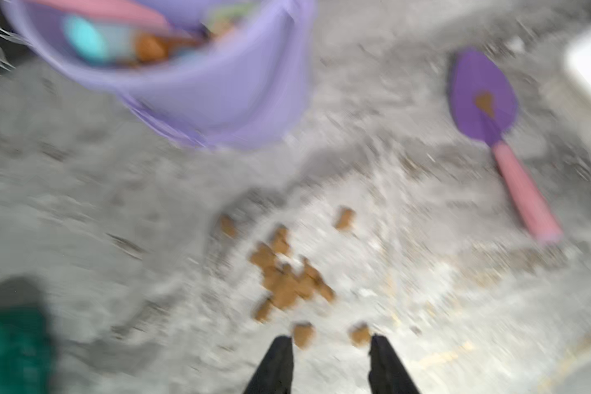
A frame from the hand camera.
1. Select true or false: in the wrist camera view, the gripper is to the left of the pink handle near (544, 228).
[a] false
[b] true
b
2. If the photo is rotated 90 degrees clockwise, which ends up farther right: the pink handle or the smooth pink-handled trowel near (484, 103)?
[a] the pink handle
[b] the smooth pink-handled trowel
b
